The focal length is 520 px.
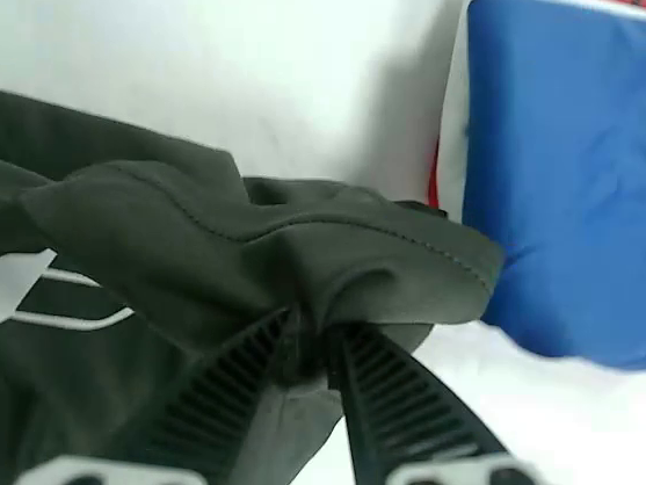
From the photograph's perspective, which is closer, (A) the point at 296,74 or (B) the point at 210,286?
(B) the point at 210,286

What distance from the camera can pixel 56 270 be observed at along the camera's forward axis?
21.2 centimetres

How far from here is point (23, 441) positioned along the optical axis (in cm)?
21.1

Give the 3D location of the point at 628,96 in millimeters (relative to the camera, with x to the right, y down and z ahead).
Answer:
(111, -53, 188)

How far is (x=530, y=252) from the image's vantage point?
160 millimetres

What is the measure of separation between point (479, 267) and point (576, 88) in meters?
0.088

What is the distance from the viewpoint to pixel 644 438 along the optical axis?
250 mm

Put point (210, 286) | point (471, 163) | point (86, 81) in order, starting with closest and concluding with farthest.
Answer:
point (210, 286) → point (471, 163) → point (86, 81)

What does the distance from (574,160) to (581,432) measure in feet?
0.478

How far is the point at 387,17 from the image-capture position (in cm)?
23.6

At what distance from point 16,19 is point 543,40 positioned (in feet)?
0.687

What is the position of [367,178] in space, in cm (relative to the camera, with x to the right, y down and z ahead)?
(2.0, -2.9, 23.7)

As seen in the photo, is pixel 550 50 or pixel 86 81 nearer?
pixel 550 50

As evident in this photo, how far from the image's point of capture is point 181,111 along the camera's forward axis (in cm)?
22.9

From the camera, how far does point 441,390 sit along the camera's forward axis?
9.8 cm

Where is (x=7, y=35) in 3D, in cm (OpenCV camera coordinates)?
(-13.0, -8.6, 22.2)

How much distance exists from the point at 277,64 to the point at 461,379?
0.166 metres

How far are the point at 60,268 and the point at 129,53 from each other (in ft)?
0.308

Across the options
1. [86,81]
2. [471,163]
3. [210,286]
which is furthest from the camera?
[86,81]

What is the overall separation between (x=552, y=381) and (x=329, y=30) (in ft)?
0.632

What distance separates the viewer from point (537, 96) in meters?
0.177

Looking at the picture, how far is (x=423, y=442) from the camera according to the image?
3.39 inches

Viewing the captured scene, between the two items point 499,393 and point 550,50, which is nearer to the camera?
point 550,50
